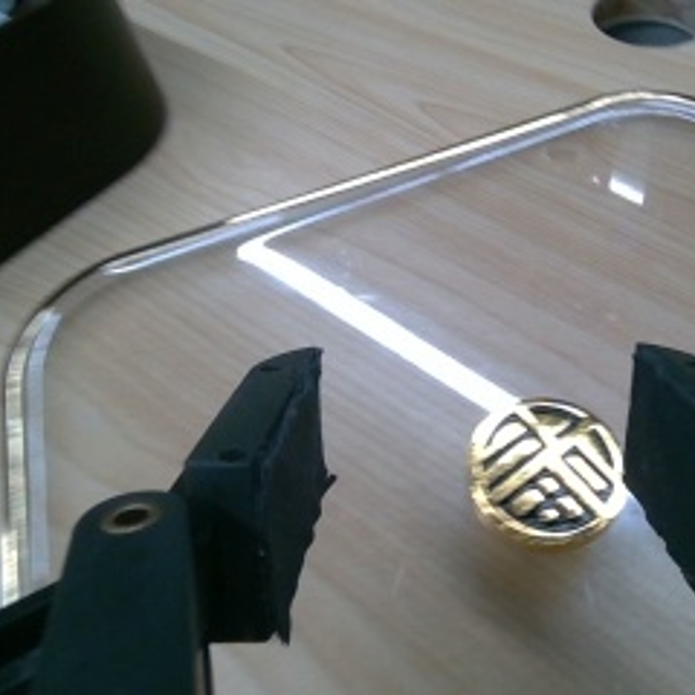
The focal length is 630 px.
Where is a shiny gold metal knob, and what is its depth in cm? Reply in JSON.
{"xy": [545, 473], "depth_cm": 15.6}
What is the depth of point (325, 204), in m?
0.219
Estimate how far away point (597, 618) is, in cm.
14.1
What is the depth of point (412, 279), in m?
0.198
